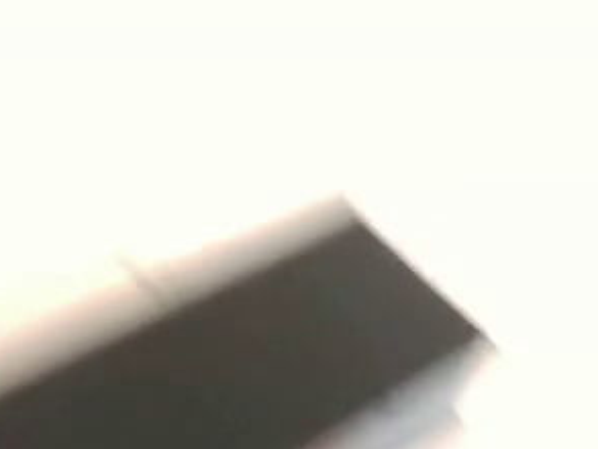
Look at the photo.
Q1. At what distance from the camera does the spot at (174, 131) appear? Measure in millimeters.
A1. The camera is 429 millimeters from the spot at (174, 131).

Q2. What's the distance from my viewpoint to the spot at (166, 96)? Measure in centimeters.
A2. I'd estimate 44.0 centimeters.

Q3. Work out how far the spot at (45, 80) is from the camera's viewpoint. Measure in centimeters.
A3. 43.6 centimeters or so.

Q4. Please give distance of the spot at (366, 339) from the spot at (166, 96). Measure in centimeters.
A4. Around 14.3 centimeters, point to point.

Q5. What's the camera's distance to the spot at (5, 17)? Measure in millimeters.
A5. It's about 455 millimeters away.

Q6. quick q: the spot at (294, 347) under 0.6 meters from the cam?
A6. Yes

